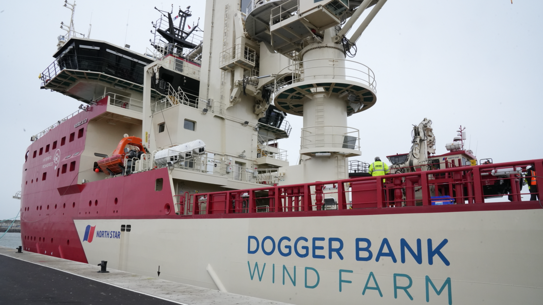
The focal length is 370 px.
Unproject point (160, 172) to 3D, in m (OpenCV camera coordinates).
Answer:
(-4.08, 0.75, 13.41)

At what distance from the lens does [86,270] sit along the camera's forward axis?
13.4 metres

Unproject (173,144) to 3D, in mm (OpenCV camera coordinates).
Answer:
(-4320, -342, 16125)

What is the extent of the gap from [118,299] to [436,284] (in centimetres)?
690

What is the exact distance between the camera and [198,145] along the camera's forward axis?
1395 centimetres

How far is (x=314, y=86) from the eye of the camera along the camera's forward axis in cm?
1297

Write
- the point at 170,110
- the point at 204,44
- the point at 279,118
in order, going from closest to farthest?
the point at 170,110 < the point at 204,44 < the point at 279,118

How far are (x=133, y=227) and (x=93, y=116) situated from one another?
7.60 metres

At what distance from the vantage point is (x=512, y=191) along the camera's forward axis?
7359 mm

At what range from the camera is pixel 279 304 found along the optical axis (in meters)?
8.52

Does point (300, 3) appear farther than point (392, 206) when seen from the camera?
Yes

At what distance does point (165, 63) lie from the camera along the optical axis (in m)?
20.0

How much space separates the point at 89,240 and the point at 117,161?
3.89 metres

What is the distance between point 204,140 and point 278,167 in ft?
14.0

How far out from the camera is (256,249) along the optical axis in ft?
32.5

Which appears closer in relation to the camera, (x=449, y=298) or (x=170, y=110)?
(x=449, y=298)

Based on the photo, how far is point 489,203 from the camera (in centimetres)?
675

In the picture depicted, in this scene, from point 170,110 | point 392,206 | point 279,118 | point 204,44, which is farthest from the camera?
point 279,118

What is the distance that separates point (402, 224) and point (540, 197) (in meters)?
2.44

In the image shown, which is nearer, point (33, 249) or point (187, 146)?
point (187, 146)

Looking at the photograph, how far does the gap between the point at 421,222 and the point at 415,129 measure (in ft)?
18.7

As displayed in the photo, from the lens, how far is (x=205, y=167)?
14812mm

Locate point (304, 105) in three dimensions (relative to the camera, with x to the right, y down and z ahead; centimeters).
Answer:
(128, -181, 1416)
